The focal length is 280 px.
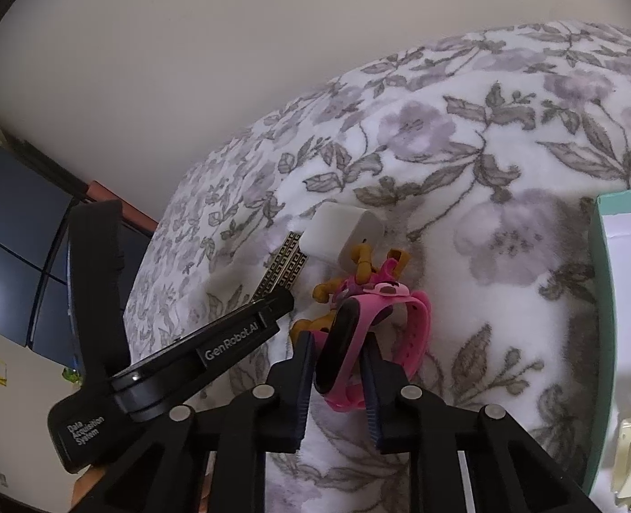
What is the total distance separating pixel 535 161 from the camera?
0.400ft

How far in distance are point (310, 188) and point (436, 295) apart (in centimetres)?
15.8

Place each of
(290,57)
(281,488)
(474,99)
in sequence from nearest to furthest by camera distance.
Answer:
(281,488)
(474,99)
(290,57)

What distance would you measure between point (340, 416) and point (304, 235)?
119mm

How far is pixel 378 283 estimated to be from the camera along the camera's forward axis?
0.412 ft

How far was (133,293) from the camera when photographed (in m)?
0.593

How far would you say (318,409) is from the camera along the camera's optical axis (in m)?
0.150

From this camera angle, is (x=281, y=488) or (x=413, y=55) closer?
(x=281, y=488)

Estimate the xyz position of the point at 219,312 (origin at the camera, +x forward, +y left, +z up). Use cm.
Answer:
(26.6, 9.8, -5.6)

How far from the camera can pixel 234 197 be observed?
37.3 centimetres

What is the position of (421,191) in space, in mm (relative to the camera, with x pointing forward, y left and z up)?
(171, -70, 44)

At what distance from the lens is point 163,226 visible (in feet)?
2.070

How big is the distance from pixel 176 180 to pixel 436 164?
95.2 cm

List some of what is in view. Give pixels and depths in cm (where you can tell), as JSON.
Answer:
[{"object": "pink watch", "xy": [414, 328], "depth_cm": 13.0}, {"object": "dark cabinet", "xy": [5, 242]}]

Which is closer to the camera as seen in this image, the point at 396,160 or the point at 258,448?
the point at 258,448

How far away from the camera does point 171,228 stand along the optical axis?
1.825 ft

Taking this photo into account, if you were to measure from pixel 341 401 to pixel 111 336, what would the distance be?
3.95 inches

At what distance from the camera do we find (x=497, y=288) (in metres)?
0.115
